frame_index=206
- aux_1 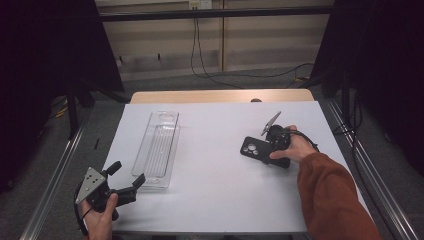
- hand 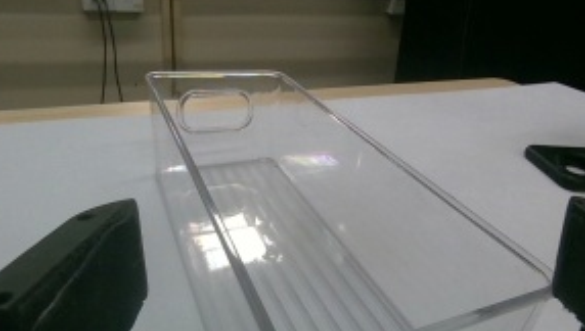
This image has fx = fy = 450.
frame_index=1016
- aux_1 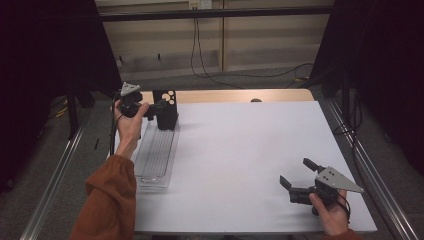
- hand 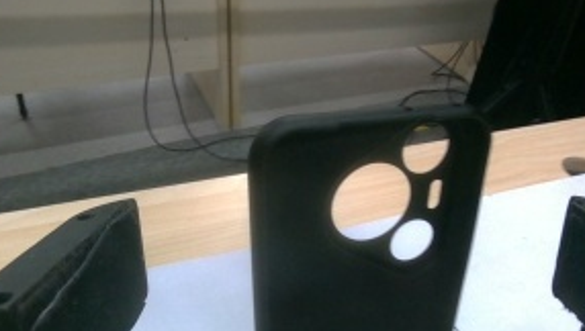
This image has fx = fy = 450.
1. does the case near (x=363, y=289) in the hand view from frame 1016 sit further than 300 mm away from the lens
No.
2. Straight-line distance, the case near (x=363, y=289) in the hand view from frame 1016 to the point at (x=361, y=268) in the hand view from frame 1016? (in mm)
I'd say 9 mm.
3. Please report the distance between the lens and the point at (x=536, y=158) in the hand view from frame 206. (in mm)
Around 405 mm.
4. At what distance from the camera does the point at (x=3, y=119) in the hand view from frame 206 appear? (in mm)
Roughly 454 mm.
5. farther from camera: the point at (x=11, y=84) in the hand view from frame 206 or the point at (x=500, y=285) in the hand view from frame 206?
The point at (x=11, y=84) in the hand view from frame 206, I'd say.
